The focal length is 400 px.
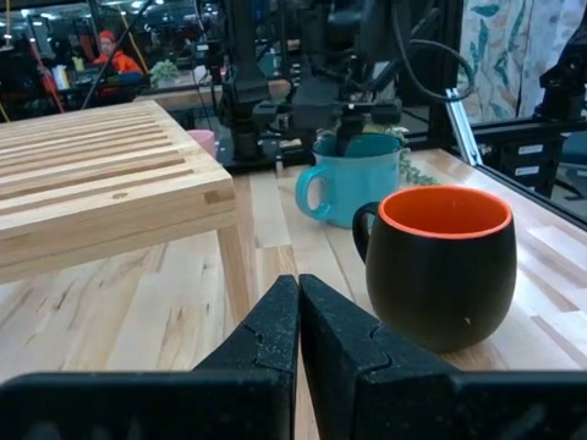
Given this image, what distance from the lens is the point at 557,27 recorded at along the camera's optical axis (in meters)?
3.17

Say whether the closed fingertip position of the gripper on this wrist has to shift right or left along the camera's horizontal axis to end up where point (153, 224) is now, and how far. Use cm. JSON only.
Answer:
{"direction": "left", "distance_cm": 7.3}

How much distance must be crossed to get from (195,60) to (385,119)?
2.05m

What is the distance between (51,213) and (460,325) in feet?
0.86

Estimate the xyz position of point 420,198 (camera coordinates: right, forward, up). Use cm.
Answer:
(9.9, 32.3, 1.7)

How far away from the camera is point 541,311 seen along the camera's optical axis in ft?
1.17

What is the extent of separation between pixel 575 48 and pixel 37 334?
3.089 ft

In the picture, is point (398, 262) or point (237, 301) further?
point (398, 262)

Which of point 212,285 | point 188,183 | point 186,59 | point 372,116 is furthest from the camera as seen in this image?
point 186,59

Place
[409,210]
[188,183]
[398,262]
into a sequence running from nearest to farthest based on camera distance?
1. [188,183]
2. [398,262]
3. [409,210]

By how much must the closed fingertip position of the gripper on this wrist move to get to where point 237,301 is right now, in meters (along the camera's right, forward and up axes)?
(-0.036, 0.135, -0.031)

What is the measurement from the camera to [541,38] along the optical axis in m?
3.37

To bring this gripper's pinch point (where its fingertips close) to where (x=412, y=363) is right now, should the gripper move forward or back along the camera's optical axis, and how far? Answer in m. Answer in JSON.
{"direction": "back", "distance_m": 0.049}

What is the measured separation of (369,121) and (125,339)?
389 millimetres

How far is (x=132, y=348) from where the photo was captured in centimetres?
34.1

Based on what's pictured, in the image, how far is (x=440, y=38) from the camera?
72.2 centimetres

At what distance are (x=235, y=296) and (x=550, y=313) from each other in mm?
280

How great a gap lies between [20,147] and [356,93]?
35.1 centimetres

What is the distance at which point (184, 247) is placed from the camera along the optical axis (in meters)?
0.51

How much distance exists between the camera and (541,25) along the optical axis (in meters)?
3.37

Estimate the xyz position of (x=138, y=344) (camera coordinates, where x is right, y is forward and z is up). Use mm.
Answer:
(-141, 346, -113)

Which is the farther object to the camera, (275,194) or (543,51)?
(543,51)

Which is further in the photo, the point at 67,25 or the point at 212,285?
the point at 67,25

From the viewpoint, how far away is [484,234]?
0.839ft

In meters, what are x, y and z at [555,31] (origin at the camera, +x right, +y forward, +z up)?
(1.989, 3.186, 1.441)

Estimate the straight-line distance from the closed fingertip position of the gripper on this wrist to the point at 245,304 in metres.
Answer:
0.15

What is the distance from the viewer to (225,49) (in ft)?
2.17
